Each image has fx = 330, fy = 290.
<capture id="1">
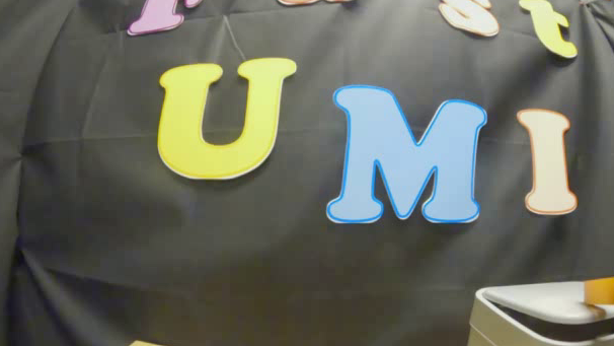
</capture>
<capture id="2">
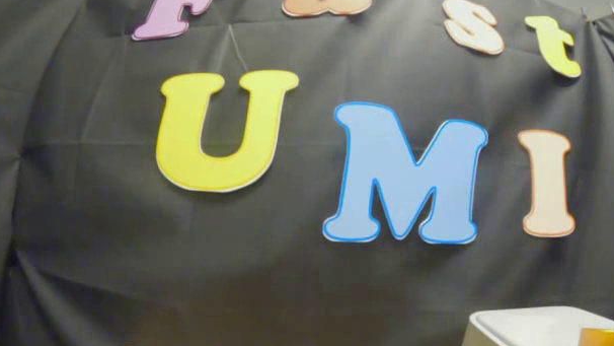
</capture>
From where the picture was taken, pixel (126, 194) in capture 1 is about 564 millimeters away.
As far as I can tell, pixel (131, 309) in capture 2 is 522 millimeters from the camera.
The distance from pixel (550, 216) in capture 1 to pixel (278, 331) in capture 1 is 594 millimeters.
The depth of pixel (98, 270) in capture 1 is 553 millimeters.
